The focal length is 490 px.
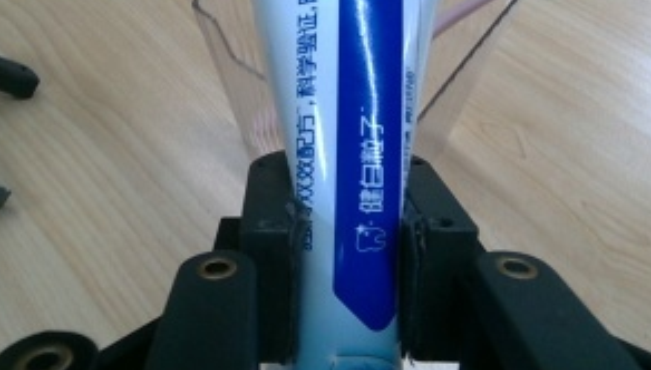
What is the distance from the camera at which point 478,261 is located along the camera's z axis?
0.236ft

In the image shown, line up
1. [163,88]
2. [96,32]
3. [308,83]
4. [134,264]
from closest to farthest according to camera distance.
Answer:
[308,83], [134,264], [163,88], [96,32]

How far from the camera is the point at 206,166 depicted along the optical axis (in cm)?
28.2

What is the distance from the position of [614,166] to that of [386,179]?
254 millimetres

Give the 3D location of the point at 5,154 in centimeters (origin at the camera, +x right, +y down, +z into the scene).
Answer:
(-19.9, -1.9, 28.7)

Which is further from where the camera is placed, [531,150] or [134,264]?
[531,150]

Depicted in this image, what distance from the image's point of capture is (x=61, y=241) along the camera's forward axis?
0.858ft

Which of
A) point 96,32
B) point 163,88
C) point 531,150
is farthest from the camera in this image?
point 96,32

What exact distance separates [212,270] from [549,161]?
0.852ft

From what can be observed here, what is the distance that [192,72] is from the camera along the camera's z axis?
1.032ft

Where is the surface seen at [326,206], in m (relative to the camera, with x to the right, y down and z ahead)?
(0.000, 0.003, 0.080)

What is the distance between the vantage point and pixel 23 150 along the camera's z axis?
288 mm

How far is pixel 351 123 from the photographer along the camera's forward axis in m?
0.080

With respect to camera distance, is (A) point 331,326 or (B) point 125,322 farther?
(B) point 125,322

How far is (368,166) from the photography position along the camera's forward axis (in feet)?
0.262

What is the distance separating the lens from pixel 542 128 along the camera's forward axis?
295 millimetres

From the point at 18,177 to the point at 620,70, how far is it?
380 millimetres

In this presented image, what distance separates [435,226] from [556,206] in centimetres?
22.4

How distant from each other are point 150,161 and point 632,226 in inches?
10.60

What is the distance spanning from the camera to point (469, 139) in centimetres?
29.1

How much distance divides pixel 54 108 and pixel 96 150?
0.049 meters

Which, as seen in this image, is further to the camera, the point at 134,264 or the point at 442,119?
the point at 134,264

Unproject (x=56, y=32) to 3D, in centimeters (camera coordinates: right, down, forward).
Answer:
(-19.5, -11.1, 33.3)
